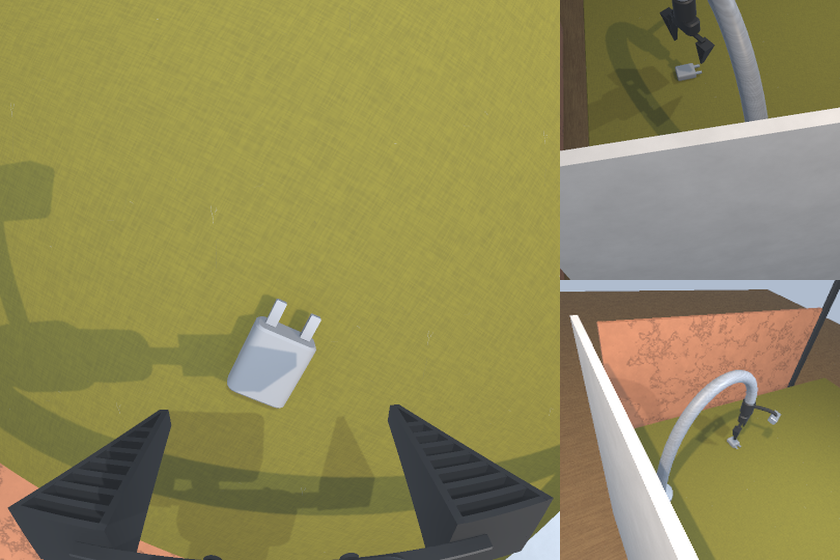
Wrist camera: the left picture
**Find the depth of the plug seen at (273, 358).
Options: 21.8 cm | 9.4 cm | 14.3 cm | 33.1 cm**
21.8 cm

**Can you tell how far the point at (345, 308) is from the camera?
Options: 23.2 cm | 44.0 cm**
23.2 cm

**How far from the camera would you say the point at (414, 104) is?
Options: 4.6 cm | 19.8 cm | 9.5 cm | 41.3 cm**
19.8 cm

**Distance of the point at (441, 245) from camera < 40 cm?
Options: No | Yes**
Yes

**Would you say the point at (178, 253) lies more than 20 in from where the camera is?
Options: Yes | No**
No

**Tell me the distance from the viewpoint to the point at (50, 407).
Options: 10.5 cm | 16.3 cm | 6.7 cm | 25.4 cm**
25.4 cm

